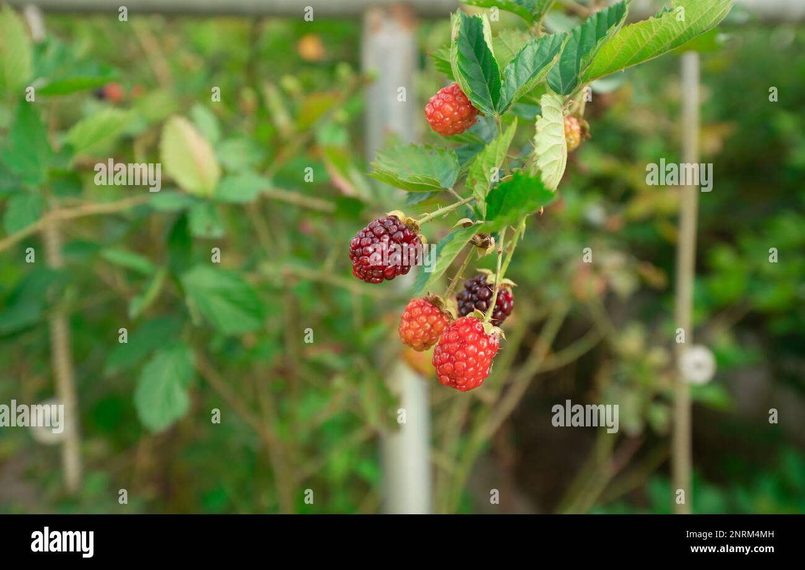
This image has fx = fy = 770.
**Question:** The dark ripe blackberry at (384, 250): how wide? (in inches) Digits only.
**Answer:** 0.7

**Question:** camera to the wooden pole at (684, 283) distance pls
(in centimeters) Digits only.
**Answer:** 65.1

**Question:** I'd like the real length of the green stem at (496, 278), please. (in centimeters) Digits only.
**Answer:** 2.9

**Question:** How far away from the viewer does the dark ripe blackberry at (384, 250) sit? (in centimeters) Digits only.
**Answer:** 24.3

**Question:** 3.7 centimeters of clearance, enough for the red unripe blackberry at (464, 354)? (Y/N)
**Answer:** Y

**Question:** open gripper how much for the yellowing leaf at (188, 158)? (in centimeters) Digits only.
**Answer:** 2.7

